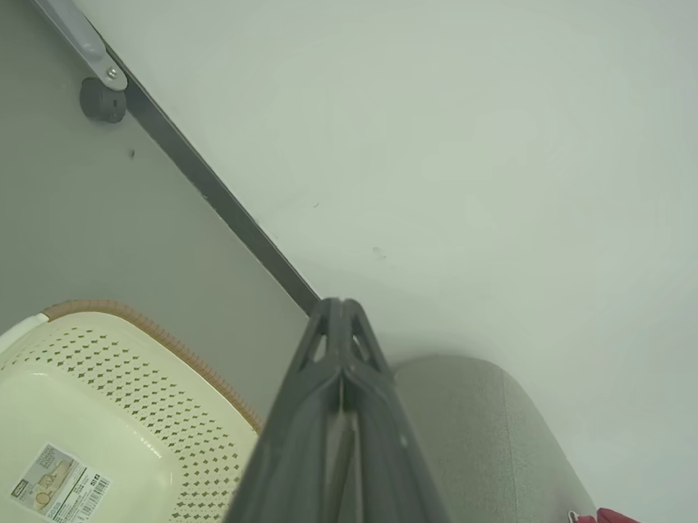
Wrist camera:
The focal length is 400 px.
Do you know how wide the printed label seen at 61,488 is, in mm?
82
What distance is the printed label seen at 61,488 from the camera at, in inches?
16.0
